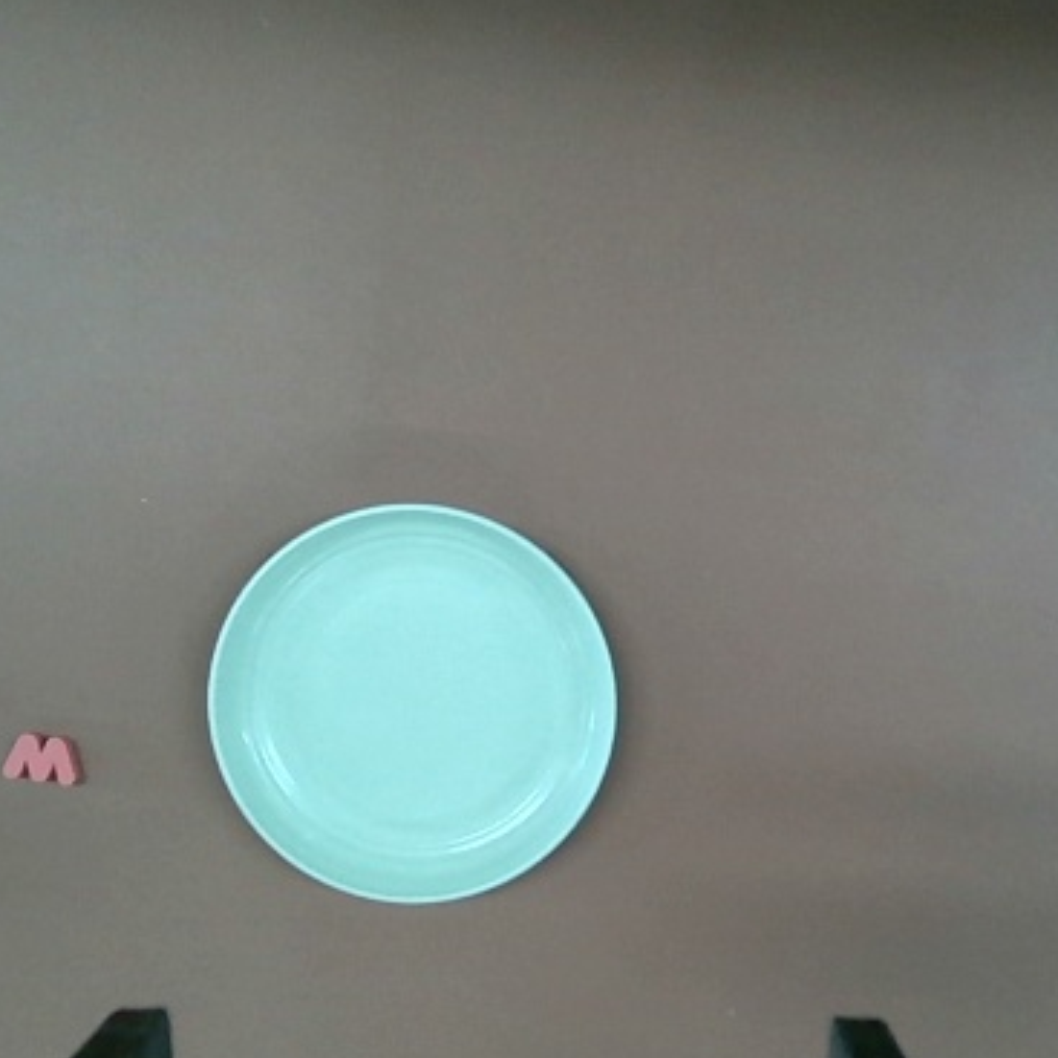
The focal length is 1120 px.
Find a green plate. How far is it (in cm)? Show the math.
Location: (413, 704)
Endpoints: (209, 704), (618, 704)
Span in pixels = 618 - 209 = 409 px
Real span ≈ 20.1 cm
Distance = focal length * real span / span in pixels = 1120 * 20.1 / 409 = 55.0 cm
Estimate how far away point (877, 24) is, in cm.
54.4
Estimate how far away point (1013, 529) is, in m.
0.576
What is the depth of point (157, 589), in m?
0.561
